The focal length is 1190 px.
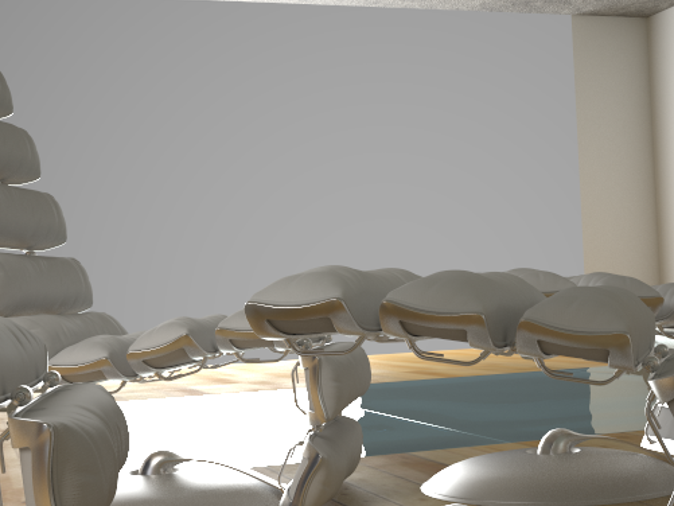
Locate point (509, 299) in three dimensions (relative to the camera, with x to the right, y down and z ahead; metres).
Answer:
(0.22, 0.06, 1.51)

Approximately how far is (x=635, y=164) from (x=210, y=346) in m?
7.28

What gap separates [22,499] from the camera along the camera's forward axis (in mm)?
2569

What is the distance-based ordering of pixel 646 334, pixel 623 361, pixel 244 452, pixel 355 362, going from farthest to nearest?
1. pixel 244 452
2. pixel 355 362
3. pixel 646 334
4. pixel 623 361

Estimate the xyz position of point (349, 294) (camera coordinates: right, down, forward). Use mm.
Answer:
(14, 48, 1398)

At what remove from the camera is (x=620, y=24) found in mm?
9044

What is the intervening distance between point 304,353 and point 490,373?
174 inches

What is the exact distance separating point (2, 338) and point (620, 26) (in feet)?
27.4

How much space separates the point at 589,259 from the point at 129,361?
7079 millimetres

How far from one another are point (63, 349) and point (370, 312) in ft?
3.20

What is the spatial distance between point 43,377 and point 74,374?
2.43ft

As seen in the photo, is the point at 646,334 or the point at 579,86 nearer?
the point at 646,334

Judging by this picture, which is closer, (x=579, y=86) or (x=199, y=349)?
(x=199, y=349)

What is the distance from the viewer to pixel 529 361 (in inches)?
262

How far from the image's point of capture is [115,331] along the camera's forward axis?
2.57 m

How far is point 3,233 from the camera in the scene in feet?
7.87

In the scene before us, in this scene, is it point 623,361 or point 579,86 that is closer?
point 623,361

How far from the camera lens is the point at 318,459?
6.88ft

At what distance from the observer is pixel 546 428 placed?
3.37 m

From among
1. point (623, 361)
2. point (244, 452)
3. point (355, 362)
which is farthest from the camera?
point (244, 452)

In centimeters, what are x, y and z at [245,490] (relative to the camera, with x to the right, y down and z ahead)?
(-18, 46, 231)

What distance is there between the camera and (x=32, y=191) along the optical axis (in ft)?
8.47

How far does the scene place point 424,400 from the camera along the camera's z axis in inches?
177
